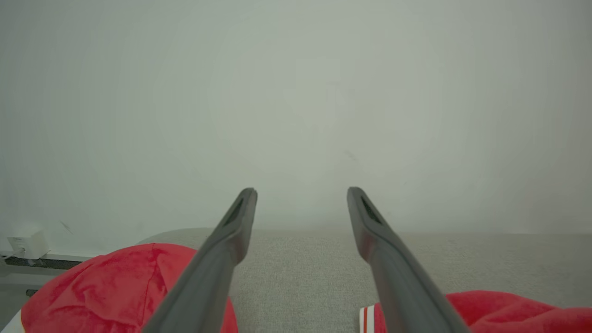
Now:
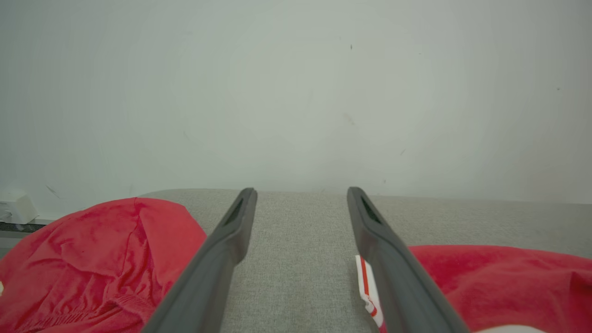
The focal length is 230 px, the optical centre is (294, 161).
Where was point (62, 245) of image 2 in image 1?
[84, 292]
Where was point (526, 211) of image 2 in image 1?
[531, 245]
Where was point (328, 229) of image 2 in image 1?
[337, 272]
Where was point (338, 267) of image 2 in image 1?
[347, 313]
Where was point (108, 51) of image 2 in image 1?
[127, 96]
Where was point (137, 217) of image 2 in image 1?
[154, 263]
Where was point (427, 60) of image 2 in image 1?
[424, 99]
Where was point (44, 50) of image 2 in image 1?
[67, 95]
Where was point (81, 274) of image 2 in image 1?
[104, 322]
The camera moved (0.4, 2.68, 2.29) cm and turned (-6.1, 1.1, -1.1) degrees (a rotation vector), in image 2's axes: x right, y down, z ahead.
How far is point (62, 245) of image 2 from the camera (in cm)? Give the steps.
Same point in image 1: (84, 292)
Lens distortion: too large to triangulate
Depth by eye ≈ 23.8 cm
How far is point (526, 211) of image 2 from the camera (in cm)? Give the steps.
Same point in image 1: (531, 245)
Lens distortion: too large to triangulate
Depth by eye ≈ 36.7 cm
